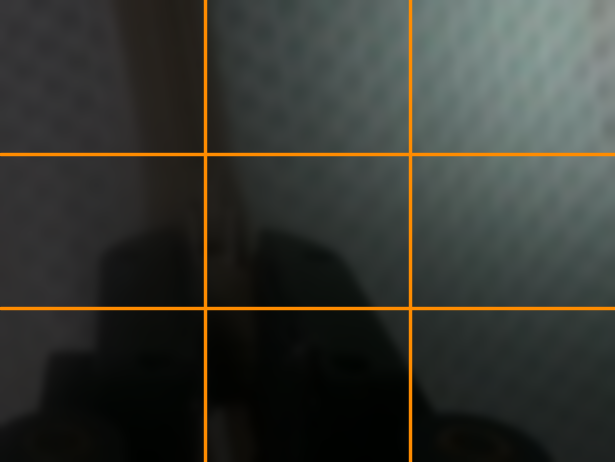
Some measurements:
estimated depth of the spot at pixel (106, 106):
4.9 inches
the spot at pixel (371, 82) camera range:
5.5 inches
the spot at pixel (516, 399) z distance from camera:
5.8 inches
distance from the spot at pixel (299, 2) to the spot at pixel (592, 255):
2.4 inches
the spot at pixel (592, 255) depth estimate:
5.8 inches
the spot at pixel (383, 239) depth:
5.6 inches
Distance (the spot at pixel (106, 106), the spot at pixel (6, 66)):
0.8 inches
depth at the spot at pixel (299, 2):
5.3 inches
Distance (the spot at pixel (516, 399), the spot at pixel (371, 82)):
2.2 inches
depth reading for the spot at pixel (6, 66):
5.2 inches
